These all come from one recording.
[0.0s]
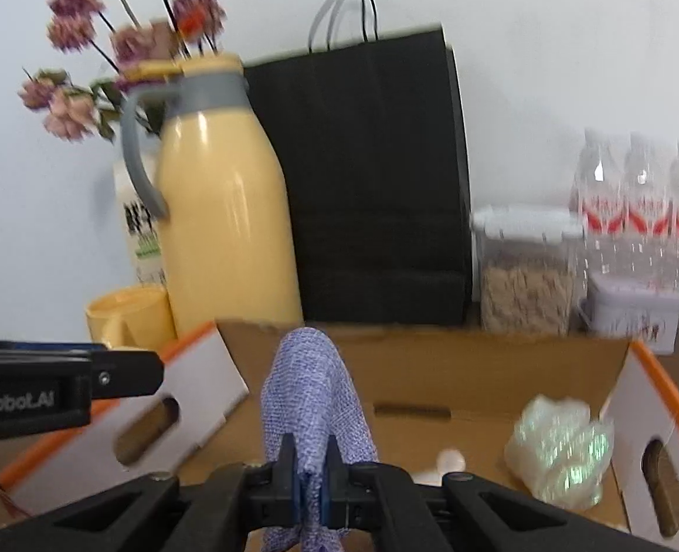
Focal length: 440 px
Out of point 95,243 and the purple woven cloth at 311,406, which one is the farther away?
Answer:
point 95,243
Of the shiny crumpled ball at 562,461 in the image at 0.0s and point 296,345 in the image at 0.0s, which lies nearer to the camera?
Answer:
point 296,345 in the image at 0.0s
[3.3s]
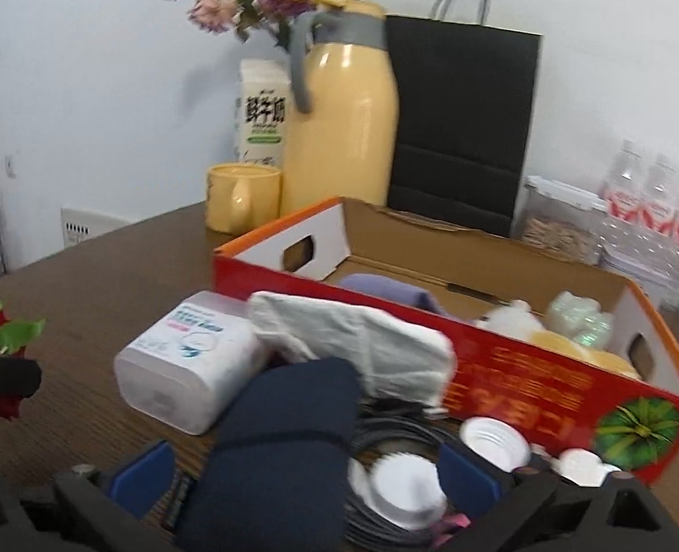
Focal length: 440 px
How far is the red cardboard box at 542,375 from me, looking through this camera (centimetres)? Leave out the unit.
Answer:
22
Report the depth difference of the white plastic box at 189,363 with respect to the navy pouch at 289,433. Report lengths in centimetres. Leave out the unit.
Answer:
4
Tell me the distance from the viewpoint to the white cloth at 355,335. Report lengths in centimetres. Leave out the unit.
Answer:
22
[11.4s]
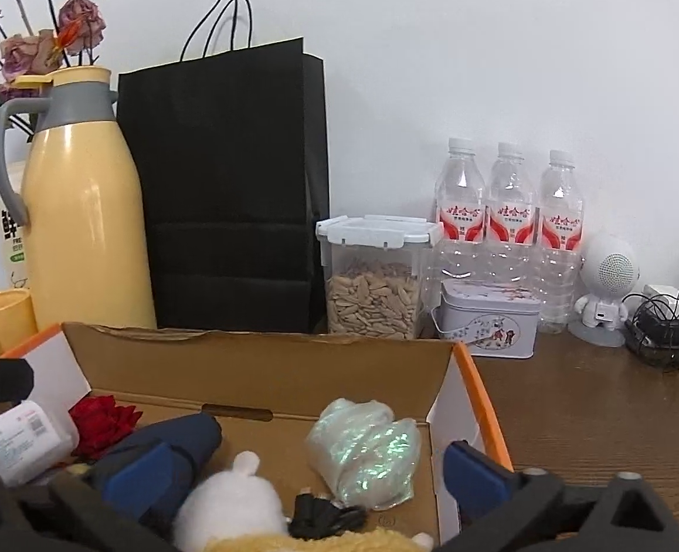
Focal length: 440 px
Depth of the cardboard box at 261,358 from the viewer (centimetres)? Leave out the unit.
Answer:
31
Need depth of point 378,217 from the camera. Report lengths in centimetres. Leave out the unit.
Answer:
52
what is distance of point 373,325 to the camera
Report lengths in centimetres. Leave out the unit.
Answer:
45
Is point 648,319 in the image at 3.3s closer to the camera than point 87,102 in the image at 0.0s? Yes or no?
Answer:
yes
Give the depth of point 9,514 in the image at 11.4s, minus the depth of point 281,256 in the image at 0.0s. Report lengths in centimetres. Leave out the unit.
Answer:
-38
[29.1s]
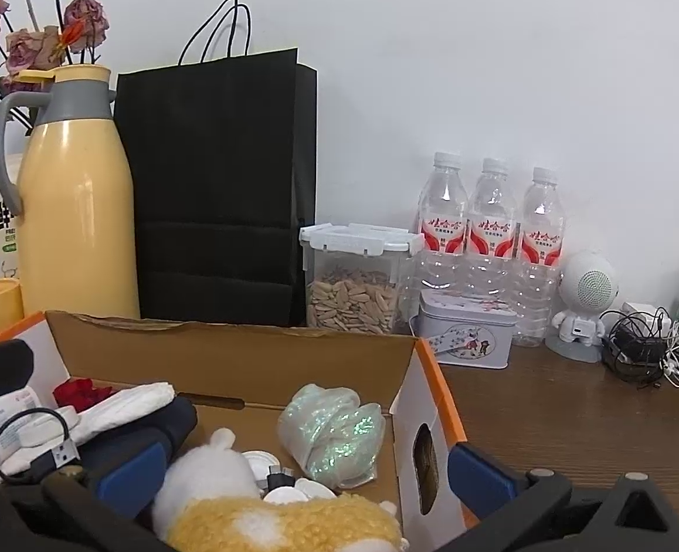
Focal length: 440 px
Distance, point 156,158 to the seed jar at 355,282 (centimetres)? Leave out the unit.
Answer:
28
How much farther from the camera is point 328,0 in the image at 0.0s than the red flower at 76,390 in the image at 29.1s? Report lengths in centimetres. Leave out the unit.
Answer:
26
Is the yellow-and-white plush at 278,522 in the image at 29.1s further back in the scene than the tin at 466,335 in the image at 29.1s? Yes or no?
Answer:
no
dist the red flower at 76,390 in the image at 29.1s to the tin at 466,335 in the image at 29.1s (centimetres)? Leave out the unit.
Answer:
37
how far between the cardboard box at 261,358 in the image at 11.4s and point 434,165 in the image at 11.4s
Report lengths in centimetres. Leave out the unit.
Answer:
35
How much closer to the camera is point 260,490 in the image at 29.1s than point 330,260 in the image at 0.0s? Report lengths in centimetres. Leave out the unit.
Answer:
32
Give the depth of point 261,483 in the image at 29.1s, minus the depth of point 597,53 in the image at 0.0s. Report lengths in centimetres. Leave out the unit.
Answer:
-22
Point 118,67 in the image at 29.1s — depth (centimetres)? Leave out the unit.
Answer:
57
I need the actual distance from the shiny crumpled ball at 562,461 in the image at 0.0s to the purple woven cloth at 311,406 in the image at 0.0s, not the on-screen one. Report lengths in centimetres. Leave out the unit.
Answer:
15
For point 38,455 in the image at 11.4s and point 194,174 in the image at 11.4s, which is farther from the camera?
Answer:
point 194,174 in the image at 11.4s
